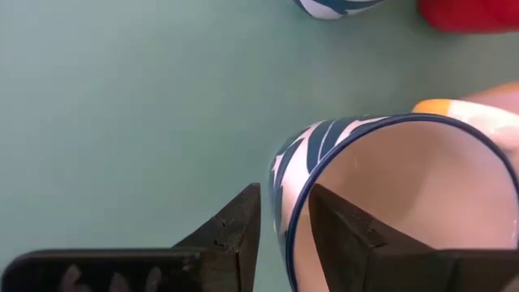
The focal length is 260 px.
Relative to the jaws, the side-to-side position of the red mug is 11.0 centimeters to the right.
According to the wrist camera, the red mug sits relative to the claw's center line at 7.6 centimeters up.
